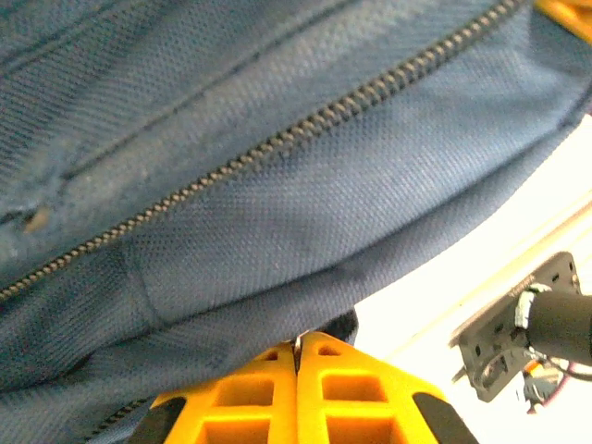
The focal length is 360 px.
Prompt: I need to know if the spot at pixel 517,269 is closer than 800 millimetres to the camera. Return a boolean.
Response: true

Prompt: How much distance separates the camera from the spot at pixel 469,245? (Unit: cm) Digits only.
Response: 32.9

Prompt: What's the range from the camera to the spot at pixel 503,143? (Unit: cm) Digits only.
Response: 6.7

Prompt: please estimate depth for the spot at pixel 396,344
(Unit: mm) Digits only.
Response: 281

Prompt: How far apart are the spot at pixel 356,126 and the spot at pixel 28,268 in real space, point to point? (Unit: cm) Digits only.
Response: 6.1

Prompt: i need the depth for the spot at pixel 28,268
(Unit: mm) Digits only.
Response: 62

